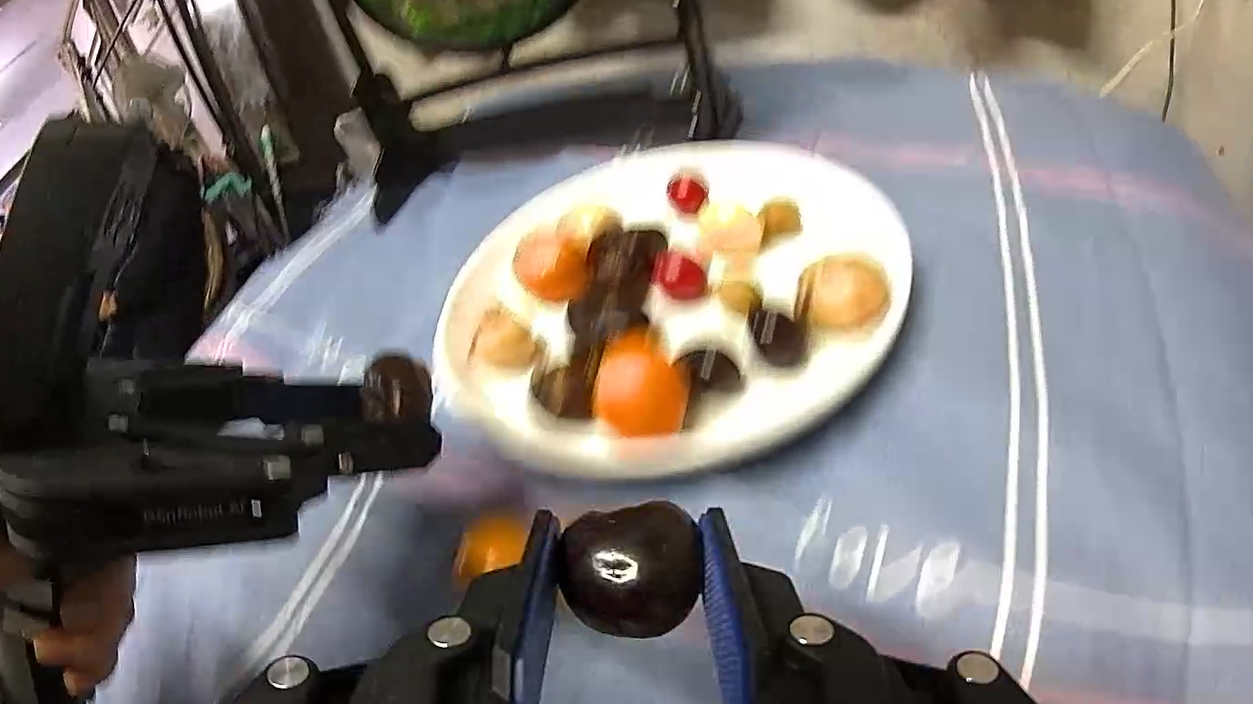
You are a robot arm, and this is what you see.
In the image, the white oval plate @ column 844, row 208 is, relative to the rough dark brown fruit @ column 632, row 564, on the right.
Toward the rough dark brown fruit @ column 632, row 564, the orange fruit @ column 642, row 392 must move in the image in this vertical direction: down.
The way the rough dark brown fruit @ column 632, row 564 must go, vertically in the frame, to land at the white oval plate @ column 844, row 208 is up.
